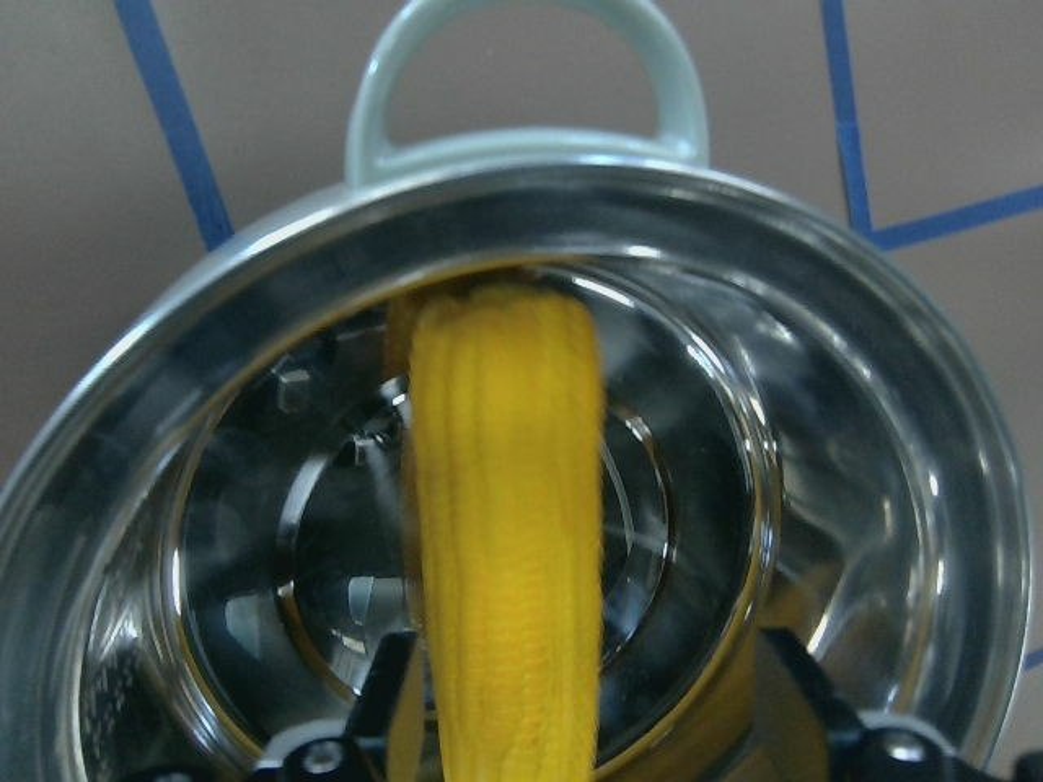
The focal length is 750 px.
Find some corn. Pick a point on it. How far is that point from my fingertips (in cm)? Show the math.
Where the fingertips would meet: at (584, 664), depth ≈ 16.0 cm
Corn: at (506, 373), depth ≈ 18.0 cm
Ahead = object depth − fingertip depth = 18.0 − 16.0 = 2.0 cm
Right of the fingertips ≈ -1.7 cm
Down from the fingertips ≈ -6.2 cm
Total distance = √(ahead² + right² + down²) = √(2.0² + (-1.7)² + (-6.2)²) = 6.7 cm
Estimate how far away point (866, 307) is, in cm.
16.1
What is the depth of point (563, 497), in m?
0.19
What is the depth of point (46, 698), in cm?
14.1
